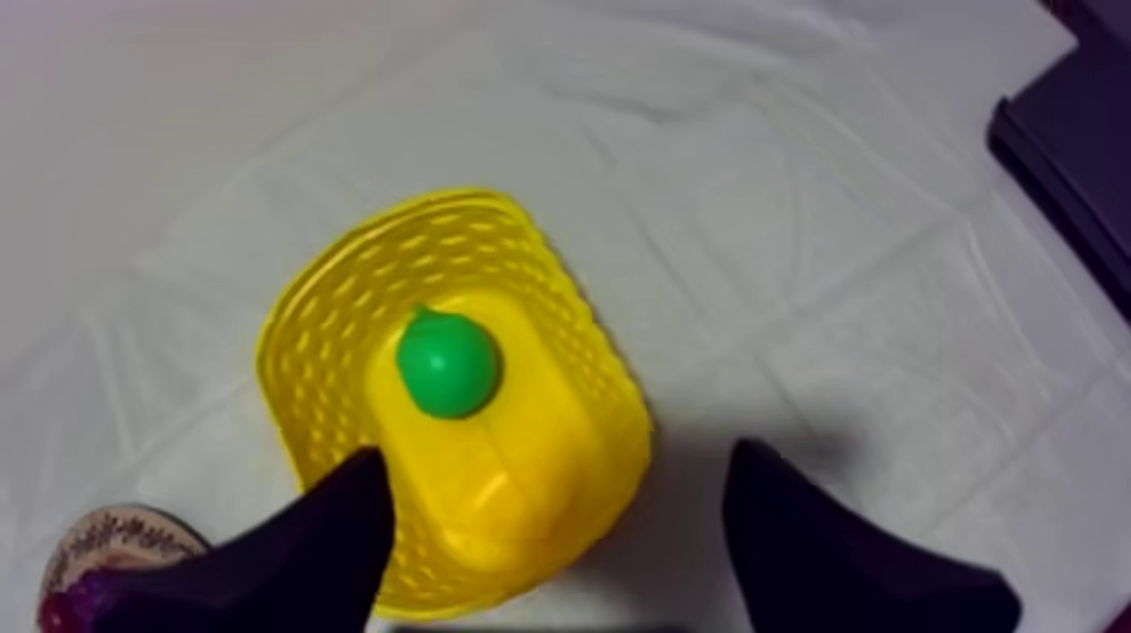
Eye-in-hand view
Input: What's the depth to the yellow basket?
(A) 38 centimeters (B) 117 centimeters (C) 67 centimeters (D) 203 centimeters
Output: (A)
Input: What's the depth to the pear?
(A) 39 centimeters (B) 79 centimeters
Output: (A)
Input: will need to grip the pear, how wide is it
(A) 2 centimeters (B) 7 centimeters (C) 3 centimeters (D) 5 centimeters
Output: (B)
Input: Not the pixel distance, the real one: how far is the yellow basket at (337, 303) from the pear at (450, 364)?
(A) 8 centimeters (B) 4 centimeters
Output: (A)
